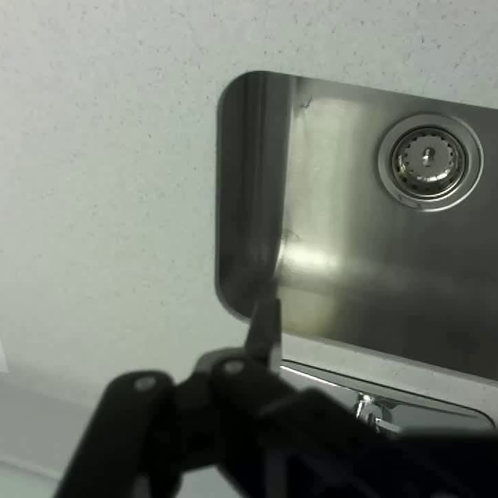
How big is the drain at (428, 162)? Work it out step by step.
True span: about 11.4 cm
Edges: (379, 162), (481, 162)
Span in pixels = 481 - 379 = 102 px
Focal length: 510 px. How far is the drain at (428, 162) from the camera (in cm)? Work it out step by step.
Depth = focal length * true span / span in pixels = 510 * 11.4 / 102 = 57.0 cm
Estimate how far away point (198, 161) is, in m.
0.468
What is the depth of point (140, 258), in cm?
54.4
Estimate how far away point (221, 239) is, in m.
0.528
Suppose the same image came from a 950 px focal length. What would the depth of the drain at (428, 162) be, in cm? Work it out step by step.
Depth = focal length * true span / span in pixels = 950 * 11.4 / 102 = 106.2 cm
